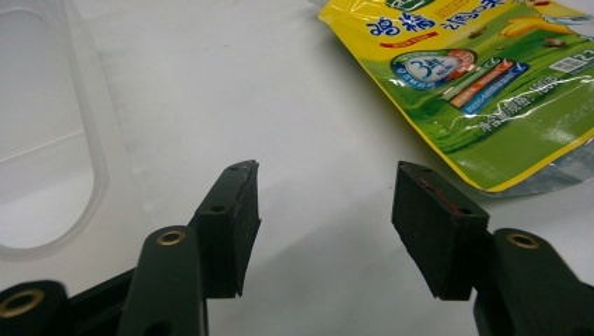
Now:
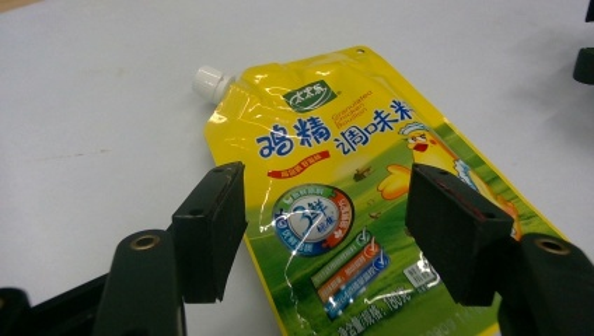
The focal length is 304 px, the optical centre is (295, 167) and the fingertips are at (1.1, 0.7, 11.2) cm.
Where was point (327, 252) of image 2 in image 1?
[452, 81]
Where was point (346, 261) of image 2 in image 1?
[477, 78]
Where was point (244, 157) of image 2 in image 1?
[358, 34]
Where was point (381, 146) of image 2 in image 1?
[495, 13]
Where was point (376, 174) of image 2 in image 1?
[494, 28]
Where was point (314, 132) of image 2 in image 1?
[418, 23]
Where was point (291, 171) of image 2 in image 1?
[401, 44]
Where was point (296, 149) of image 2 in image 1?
[403, 32]
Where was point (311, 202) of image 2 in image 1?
[427, 59]
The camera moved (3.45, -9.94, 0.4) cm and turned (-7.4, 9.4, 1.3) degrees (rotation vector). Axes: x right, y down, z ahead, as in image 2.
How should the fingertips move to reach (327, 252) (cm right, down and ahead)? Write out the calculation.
In image 1: (452, 81)
Lens distortion: small
With the camera's turn undone = (452, 81) rotated by (7.4, -9.4, -1.3) degrees = (396, 41)
Parallax in y = 41 − 252 = -211 px
Pixels from centre = 41 − 167 = -126 px
Depth = (focal length × move down − pixels from centre × move ahead) ÷ parallax = (304 × (-9.94) − (-126) × 0.4) ÷ (-211) = (-3021.76 − (-50.4)) ÷ (-211) = -2971.36 ÷ (-211) = 14.1 cm
Right of the camera = (x − centre x) × depth ÷ focal length = (327 − 295) × 14.1 ÷ 304 = 1.5 cm
Down from the camera = (y − centre y) × depth ÷ focal length = (252 − 167) × 14.1 ÷ 304 = 3.9 cm
From the fingertips = (right, down, depth) − fingertips = (1.5, 3.9, 14.1) − (1.1, 0.7, 11.2) = (0.4, 3.2, 2.9) cm
Between the fingers? no
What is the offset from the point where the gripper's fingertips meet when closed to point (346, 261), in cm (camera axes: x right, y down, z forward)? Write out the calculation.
In image 1: (477, 78)
Lens distortion: small
With the camera's turn undone = (477, 78) rotated by (7.4, -9.4, -1.3) degrees = (419, 39)
Parallax in y = 39 − 261 = -222 px
Pixels from centre = 39 − 167 = -128 px
Depth = (focal length × move down − pixels from centre × move ahead) ÷ parallax = (304 × (-9.94) − (-128) × 0.4) ÷ (-222) = (-3021.76 − (-51.2)) ÷ (-222) = -2970.56 ÷ (-222) = 13.4 cm
Right of the camera = (x − centre x) × depth ÷ focal length = (346 − 295) × 13.4 ÷ 304 = 2.2 cm
Down from the camera = (y − centre y) × depth ÷ focal length = (261 − 167) × 13.4 ÷ 304 = 4.1 cm
From the fingertips = (right, down, depth) − fingertips = (2.2, 4.1, 13.4) − (1.1, 0.7, 11.2) = (1.1, 3.4, 2.2) cm
Between the fingers? no
